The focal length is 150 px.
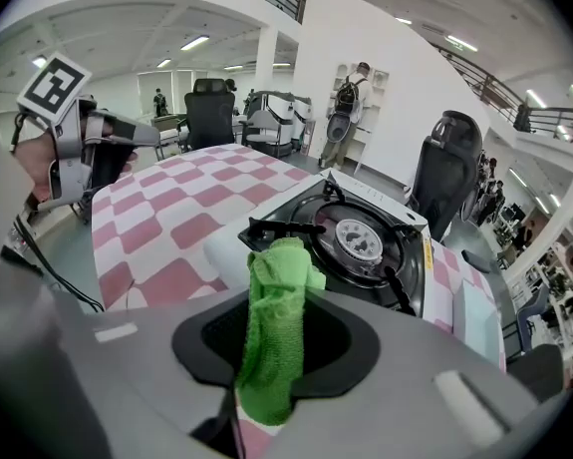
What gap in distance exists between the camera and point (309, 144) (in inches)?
102.28

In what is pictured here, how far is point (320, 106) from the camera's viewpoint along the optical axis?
2.340 metres

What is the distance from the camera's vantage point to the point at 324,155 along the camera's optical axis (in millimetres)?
2285

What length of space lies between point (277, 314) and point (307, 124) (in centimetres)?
308.1

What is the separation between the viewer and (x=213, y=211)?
288 mm

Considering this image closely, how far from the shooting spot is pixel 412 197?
67.1 cm

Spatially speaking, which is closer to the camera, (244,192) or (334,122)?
(244,192)

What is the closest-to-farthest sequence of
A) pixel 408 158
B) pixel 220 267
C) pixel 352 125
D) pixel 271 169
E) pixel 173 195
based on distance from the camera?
pixel 220 267, pixel 173 195, pixel 271 169, pixel 352 125, pixel 408 158

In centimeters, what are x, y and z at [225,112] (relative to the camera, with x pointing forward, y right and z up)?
(118.3, -61.9, 118.2)

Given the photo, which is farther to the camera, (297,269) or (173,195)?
(173,195)

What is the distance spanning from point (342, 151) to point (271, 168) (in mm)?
2227

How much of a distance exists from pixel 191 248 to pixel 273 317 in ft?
0.678

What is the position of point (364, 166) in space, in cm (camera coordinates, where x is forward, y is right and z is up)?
(271.2, 161.3, 127.2)

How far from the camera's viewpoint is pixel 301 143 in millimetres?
2661

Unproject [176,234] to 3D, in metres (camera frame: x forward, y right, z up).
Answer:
(0.231, -0.195, -0.014)

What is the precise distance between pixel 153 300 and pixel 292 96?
9.079ft

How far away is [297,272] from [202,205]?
0.962ft

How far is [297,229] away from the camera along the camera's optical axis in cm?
15.7

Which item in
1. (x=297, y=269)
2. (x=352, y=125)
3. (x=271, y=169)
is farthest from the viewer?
(x=352, y=125)

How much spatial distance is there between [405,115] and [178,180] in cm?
327.7

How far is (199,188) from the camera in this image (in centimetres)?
33.1

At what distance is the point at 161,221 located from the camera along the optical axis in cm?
24.3

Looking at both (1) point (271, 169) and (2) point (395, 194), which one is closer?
(1) point (271, 169)
